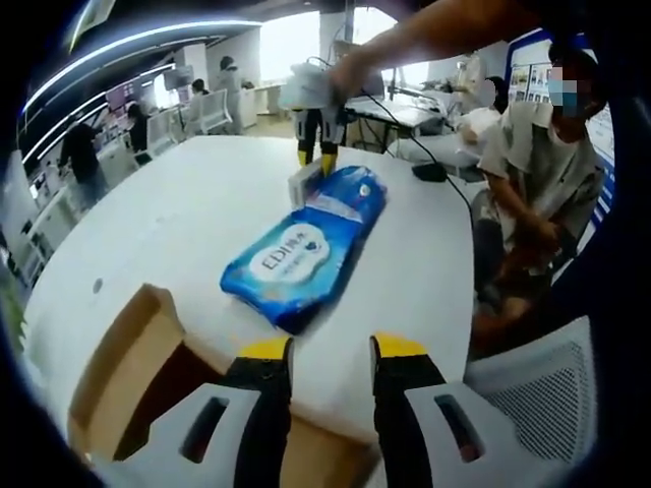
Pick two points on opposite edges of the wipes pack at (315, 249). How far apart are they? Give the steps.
Physical size ≈ 12.2 cm
Endpoints: (285, 219), (345, 279)
Size in pixels = √((345 − 285)² + (279 − 219)²) = 85 px
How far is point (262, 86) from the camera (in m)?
3.33
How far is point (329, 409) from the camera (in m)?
0.16
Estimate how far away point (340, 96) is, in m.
0.28
